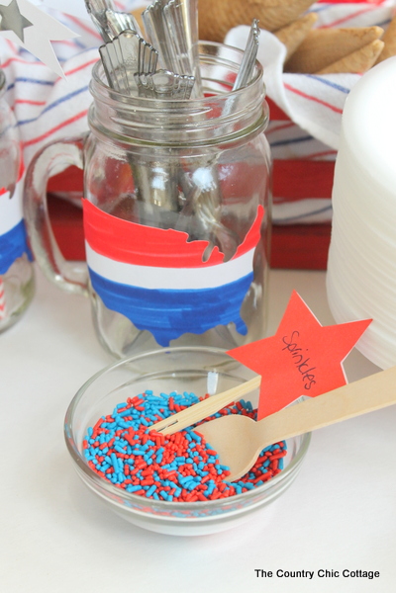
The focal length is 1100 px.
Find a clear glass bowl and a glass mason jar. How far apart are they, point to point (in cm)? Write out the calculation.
Clear glass bowl: at (167, 381), depth ≈ 46.6 cm
Glass mason jar: at (167, 211), depth ≈ 44.5 cm
Offset across the image ≈ 7.0 cm
Depth offset = 46.6 − 44.5 = 2.1 cm
Total distance = √(offset across the image² + depth offset²) = √(7.0² + 2.1²) = 7.3 cm
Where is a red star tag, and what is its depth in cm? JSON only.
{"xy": [299, 357], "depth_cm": 43.2}
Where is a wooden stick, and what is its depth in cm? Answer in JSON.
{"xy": [205, 408], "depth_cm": 43.7}
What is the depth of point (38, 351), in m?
0.511
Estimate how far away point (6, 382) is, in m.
0.493
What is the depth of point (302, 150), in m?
0.518
